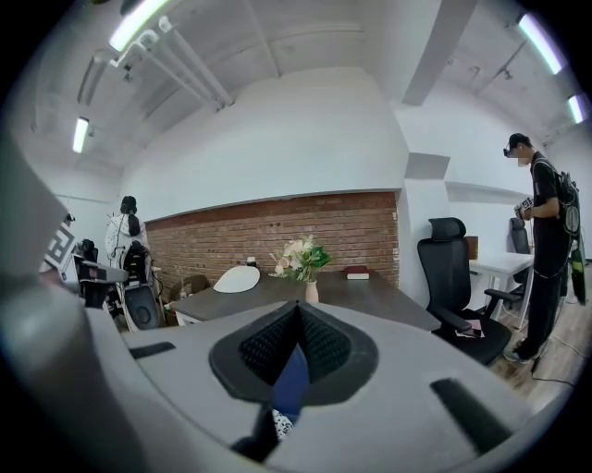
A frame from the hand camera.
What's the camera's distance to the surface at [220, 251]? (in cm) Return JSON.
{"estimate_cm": 140.3}
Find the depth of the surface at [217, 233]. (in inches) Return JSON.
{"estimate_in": 55.2}
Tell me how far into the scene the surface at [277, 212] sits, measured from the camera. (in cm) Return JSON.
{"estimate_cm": 126.9}
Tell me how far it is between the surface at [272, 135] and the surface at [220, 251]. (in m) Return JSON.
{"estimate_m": 1.303}
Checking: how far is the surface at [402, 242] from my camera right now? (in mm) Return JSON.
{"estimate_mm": 1021}
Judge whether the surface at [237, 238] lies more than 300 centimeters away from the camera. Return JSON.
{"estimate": false}
